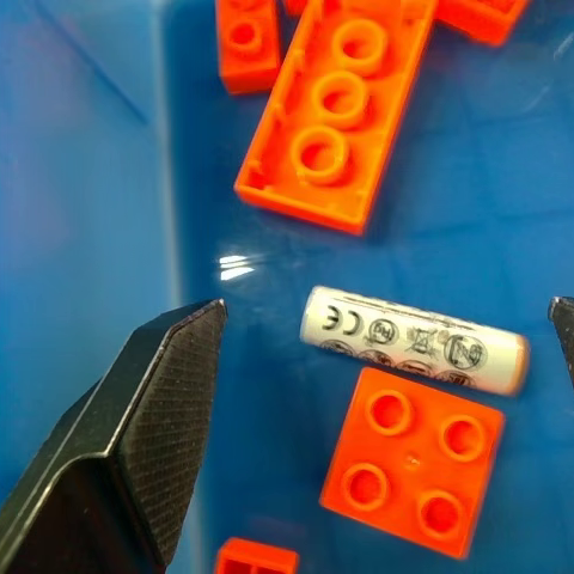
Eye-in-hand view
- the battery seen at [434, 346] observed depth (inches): 4.2
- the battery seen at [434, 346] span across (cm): 1.4
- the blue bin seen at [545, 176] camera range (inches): 4.8
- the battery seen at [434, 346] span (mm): 53
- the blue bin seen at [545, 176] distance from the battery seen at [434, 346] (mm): 56
